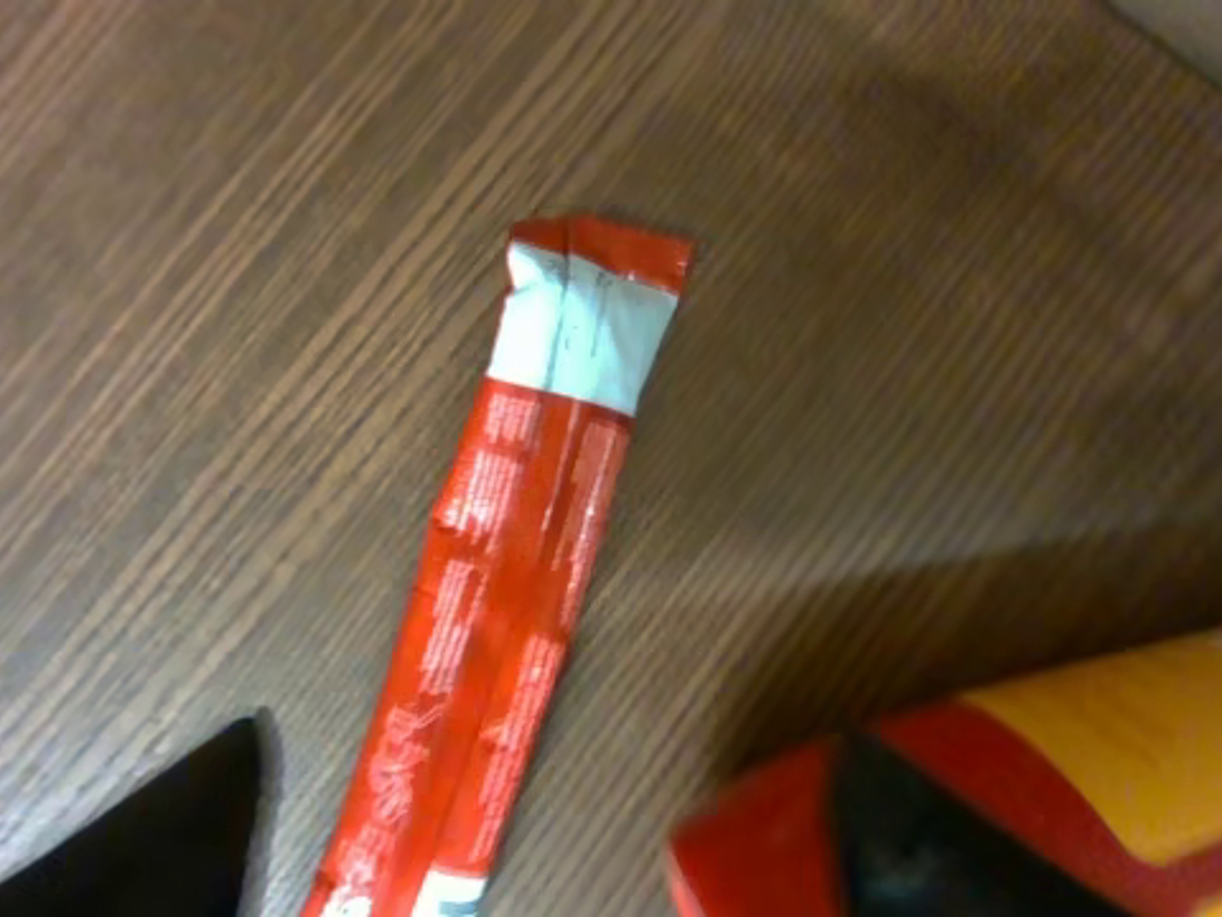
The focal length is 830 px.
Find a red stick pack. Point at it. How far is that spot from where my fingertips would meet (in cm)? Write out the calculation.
Where the fingertips would meet: at (545, 759), depth ≈ 9.5 cm
Red stick pack: at (596, 271), depth ≈ 15.1 cm
Ahead = object depth - fingertip depth = 15.1 - 9.5 = 5.6 cm
Right of the fingertips ≈ 0.9 cm
Down from the fingertips ≈ -6.8 cm
Total distance = sqrt(ahead^2 + right^2 + down^2) = sqrt(5.6^2 + 0.9^2 + (-6.8)^2) = 8.9 cm
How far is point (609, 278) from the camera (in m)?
0.15
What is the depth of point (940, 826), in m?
0.07
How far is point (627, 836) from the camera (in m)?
0.15
